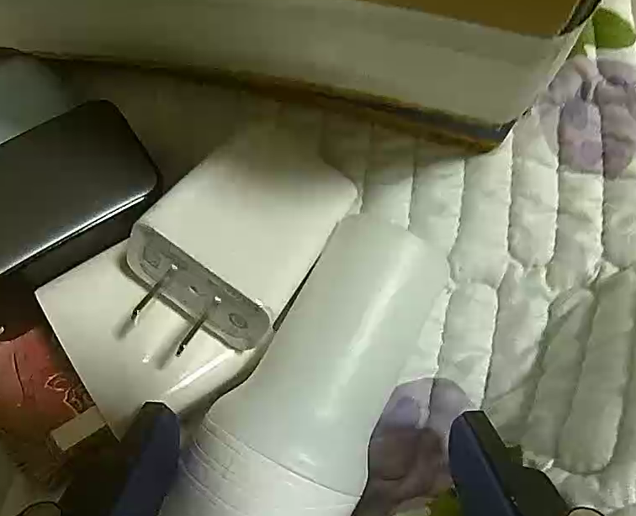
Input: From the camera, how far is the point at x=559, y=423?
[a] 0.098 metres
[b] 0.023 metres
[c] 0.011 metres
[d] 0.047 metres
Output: [a]
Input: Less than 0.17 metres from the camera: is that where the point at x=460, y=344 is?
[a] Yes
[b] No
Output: [a]
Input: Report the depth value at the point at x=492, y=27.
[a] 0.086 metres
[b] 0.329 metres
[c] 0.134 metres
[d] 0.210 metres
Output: [a]
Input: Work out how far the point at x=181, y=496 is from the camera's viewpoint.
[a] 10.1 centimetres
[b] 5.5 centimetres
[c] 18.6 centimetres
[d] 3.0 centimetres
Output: [a]
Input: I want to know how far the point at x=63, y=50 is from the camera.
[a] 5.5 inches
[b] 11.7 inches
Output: [a]
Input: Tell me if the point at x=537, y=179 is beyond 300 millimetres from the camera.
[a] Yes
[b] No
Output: [b]
